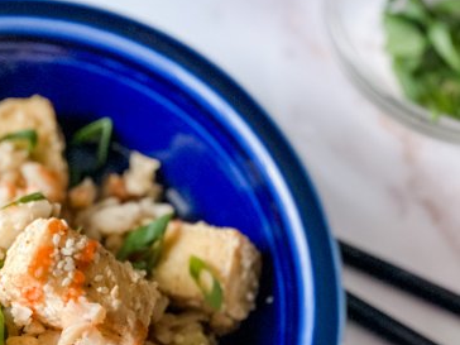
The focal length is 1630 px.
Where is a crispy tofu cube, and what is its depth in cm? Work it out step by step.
Pixel: (77, 290)
Edge pixels: (10, 248), (147, 332)
Span in the image = √((147 − 10)² + (332 − 248)²) = 161 px
True span ≈ 3.9 cm
Distance from the camera = focal length × true span ÷ span in the image = 1630 × 3.9 ÷ 161 = 39.5 cm
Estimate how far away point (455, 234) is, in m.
0.508
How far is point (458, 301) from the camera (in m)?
0.486
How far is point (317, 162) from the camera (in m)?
0.514
